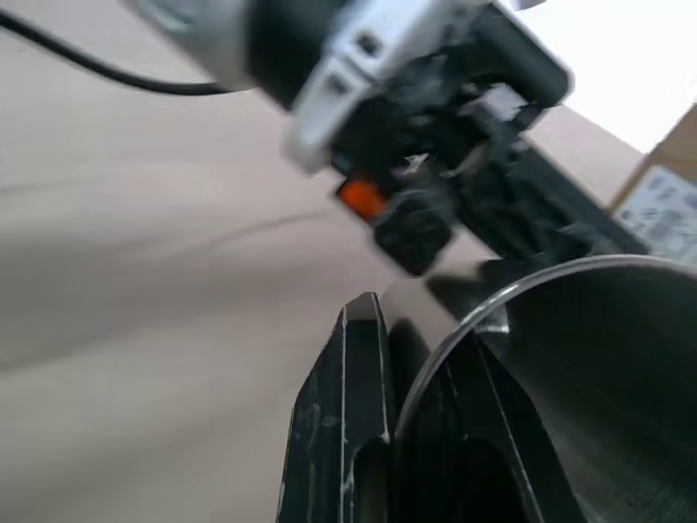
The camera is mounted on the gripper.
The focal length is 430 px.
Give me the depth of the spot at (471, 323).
About 0.06m from the camera.
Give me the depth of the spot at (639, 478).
About 0.10m from the camera.
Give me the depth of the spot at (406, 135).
About 0.12m from the camera.
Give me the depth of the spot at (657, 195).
About 0.28m from the camera.
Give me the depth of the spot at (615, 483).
About 0.10m from the camera.
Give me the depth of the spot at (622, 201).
About 0.30m from the camera.
